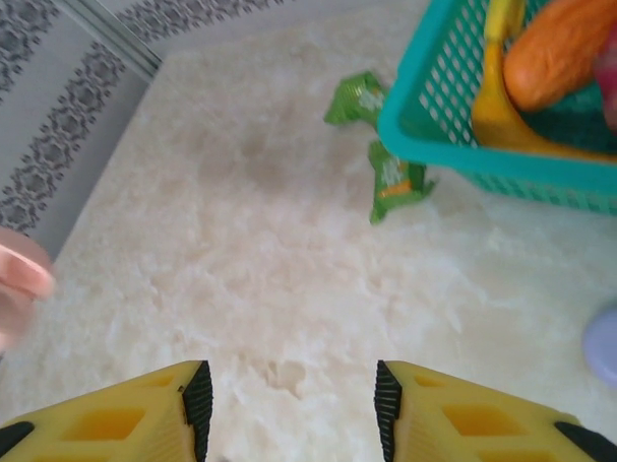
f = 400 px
(1) Where does the green wrapper at pixel column 360, row 93 sit laterally compared with the fingertips?
(a) 2.7 inches left
(b) 2.7 inches right
Solution: (b) 2.7 inches right
(2) distance from camera to the pink charging case at pixel column 8, row 266?
(a) 6.6 inches
(b) 24.9 inches
(c) 3.4 inches
(d) 12.8 inches
Solution: (a) 6.6 inches
(3) Would you say the pink charging case at pixel column 8, row 266 is left or right of the gripper?
(a) right
(b) left
Solution: (b) left
(4) How much farther forward along the tool axis is the green wrapper at pixel column 360, row 93 than the fingertips?
(a) 13.7 inches
(b) 7.9 inches
(c) 41.7 inches
(d) 23.9 inches
Solution: (a) 13.7 inches
